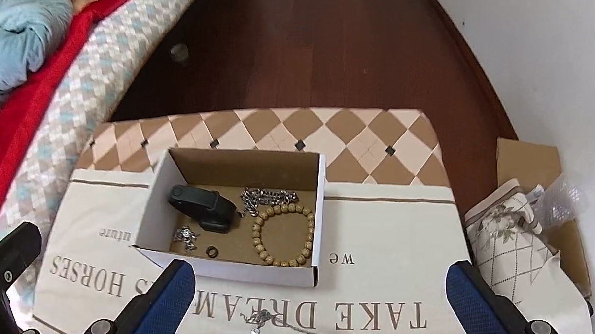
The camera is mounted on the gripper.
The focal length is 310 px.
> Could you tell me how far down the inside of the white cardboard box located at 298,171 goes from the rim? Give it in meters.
0.07
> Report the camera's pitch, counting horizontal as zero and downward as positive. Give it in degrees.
54
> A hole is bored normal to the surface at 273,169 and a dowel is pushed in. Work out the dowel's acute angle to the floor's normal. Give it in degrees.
87
